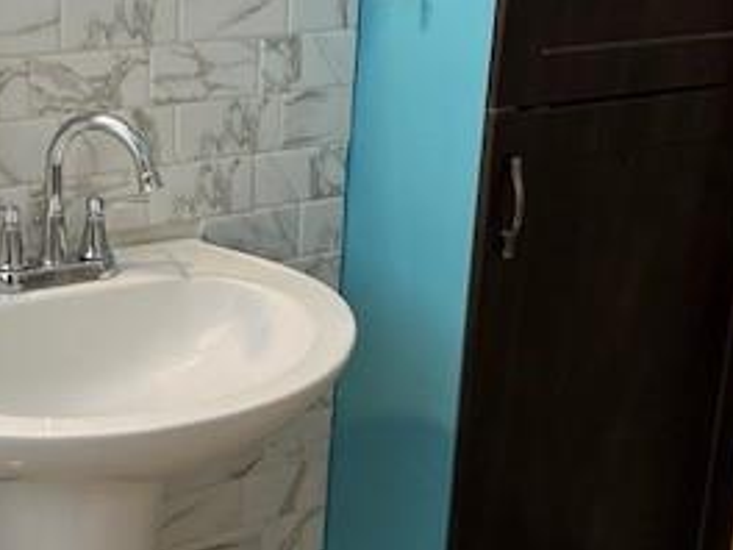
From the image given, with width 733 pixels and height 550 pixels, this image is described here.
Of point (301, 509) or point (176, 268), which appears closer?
point (176, 268)

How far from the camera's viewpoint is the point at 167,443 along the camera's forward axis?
130 cm

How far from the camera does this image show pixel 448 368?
5.62 ft

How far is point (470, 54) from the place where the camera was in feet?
5.23

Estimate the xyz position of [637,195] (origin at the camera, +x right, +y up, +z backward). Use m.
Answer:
(0.35, 0.11, -1.77)

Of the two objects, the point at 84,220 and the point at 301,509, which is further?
the point at 301,509

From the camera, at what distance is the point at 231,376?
1605 mm

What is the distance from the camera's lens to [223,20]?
168cm

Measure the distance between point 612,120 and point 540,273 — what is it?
0.21m

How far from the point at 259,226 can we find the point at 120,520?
481 millimetres

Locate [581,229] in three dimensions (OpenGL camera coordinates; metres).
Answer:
(0.27, 0.06, -1.73)

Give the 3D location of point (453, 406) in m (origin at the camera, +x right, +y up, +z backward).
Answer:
(0.11, -0.16, -1.72)

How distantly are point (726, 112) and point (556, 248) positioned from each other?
314mm

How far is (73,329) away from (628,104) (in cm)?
75

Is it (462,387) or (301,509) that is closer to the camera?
(462,387)

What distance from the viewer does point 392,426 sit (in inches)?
72.5

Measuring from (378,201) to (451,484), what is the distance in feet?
1.24

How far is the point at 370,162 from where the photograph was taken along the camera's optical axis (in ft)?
5.96

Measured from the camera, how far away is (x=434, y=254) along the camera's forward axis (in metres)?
1.71

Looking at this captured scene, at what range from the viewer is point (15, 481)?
4.65 ft

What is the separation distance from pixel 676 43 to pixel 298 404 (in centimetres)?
71
